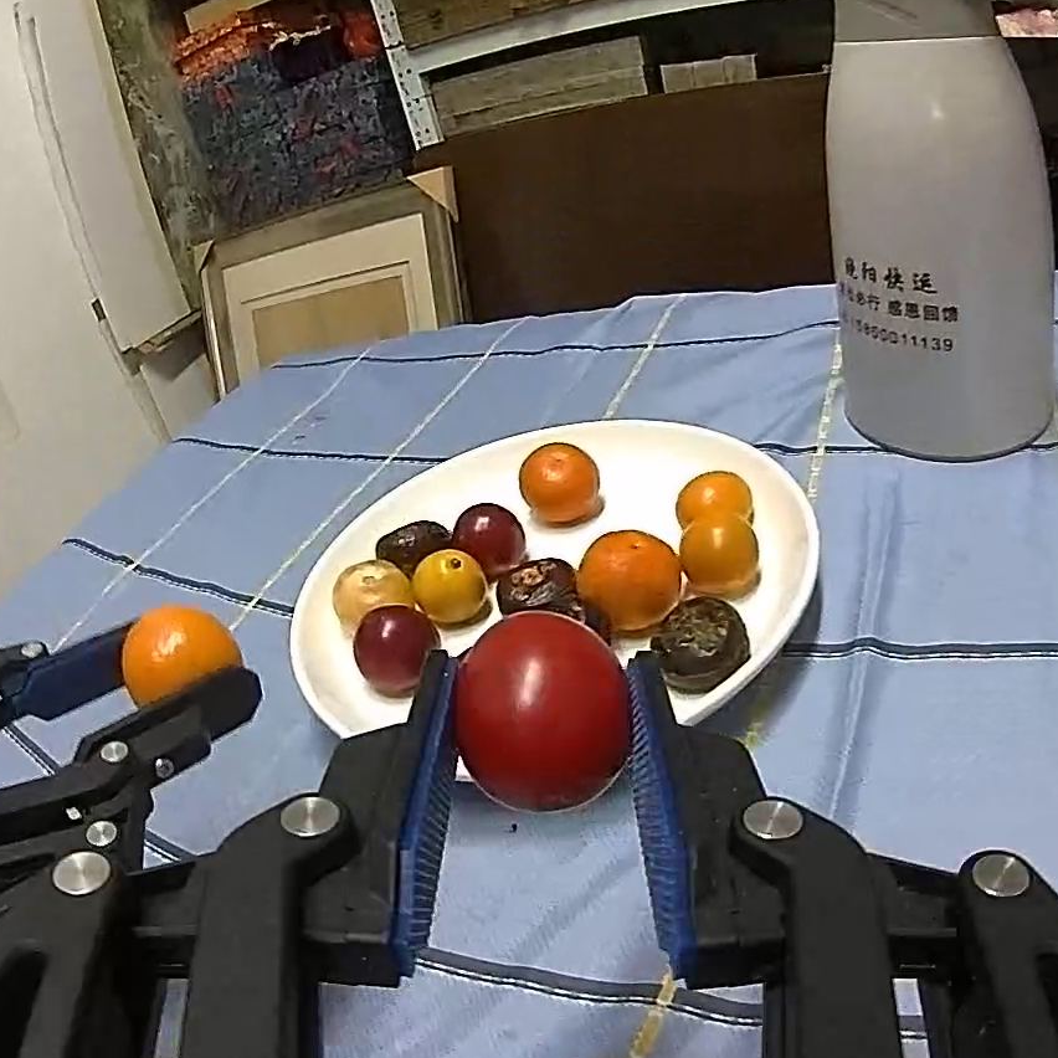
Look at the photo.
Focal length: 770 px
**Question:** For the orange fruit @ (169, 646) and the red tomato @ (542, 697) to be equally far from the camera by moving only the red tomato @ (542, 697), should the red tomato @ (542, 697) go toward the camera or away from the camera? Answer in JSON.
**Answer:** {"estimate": "away from the camera"}

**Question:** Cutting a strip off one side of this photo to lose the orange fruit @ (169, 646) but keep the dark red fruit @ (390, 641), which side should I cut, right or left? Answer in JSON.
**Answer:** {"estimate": "left"}

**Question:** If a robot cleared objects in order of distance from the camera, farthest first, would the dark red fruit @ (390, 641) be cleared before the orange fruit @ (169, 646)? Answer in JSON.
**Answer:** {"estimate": "yes"}

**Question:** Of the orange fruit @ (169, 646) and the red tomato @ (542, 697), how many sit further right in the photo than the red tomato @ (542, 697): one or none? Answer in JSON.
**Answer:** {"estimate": "none"}

